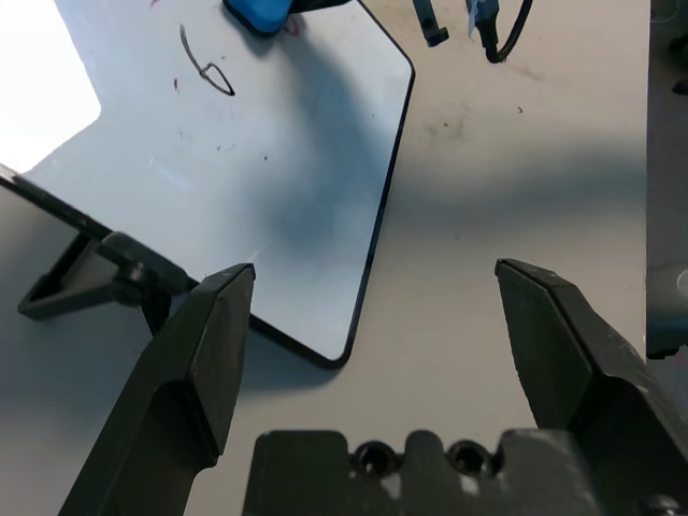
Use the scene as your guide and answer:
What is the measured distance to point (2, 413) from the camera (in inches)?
5.63

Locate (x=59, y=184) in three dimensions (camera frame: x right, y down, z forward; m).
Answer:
(-0.068, -0.018, 0.101)

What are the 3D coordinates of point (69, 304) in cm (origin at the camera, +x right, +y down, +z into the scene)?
(-8.1, 1.3, 12.4)

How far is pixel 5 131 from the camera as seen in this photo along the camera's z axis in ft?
0.316

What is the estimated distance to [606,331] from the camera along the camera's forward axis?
0.263 feet

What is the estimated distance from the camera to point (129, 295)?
0.102 metres

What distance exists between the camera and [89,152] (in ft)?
0.353

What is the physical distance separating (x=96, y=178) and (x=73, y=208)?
0.034 ft

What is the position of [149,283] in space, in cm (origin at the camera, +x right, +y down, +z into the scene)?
(-4.8, 0.6, 10.5)

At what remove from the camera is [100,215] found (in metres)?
0.105

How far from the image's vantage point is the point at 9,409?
0.144m

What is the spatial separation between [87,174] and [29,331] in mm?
82

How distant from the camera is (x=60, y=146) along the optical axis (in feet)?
0.339

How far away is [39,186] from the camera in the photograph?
0.320 feet
